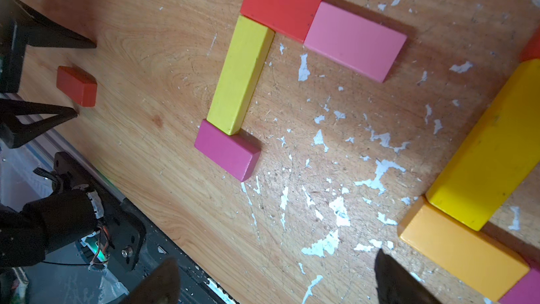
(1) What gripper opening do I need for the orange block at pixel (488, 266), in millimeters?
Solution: 30 millimeters
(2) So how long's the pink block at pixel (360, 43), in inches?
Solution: 2.3 inches
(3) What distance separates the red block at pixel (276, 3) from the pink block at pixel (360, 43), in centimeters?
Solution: 6.8 centimeters
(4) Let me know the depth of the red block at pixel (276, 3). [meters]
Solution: 0.165 meters
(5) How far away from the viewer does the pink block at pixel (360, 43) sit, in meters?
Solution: 0.146 meters
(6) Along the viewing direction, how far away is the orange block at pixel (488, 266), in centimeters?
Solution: 13.3 centimeters
